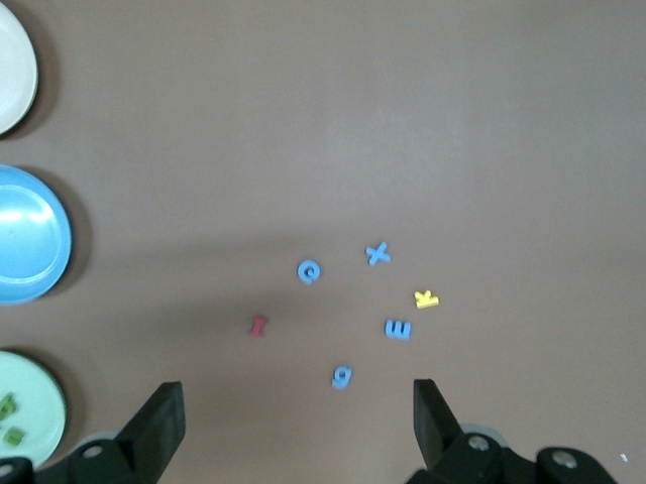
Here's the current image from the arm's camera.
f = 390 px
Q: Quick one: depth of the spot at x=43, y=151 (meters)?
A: I'd say 0.555 m.
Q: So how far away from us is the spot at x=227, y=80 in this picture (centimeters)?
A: It's roughly 54.3 cm from the lens.
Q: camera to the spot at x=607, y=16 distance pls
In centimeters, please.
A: Roughly 53.6 cm.
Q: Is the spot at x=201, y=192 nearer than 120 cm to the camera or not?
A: yes
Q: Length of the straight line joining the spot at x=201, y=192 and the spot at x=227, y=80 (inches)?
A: Looks like 6.4 in.
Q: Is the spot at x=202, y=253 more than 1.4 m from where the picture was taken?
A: no
